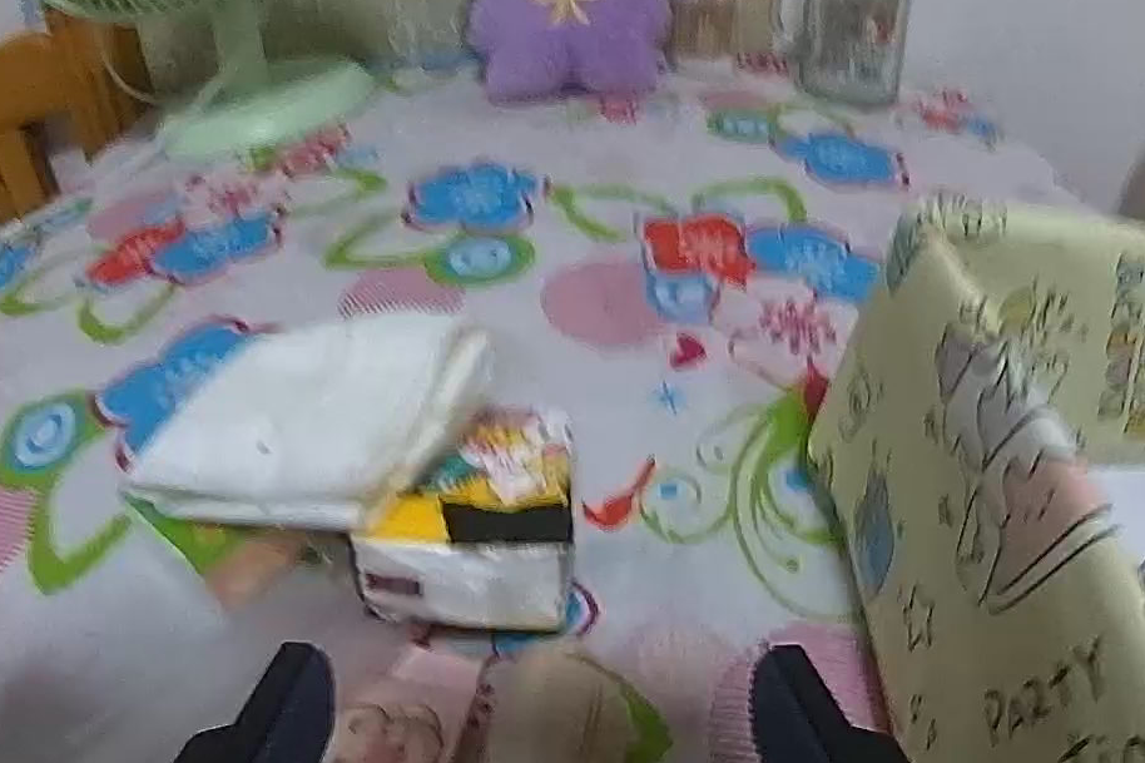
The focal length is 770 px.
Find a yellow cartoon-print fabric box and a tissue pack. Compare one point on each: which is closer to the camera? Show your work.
Yellow cartoon-print fabric box: pixel (987, 628), depth ≈ 12.2 cm
Tissue pack: pixel (480, 543), depth ≈ 17.3 cm
Depths: 12.2 < 17.3
Closer to the camera: yellow cartoon-print fabric box
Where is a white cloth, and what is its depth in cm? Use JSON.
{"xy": [320, 424], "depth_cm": 18.1}
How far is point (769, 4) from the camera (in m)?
0.552
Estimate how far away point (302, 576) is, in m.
0.220
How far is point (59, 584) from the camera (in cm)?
21.9
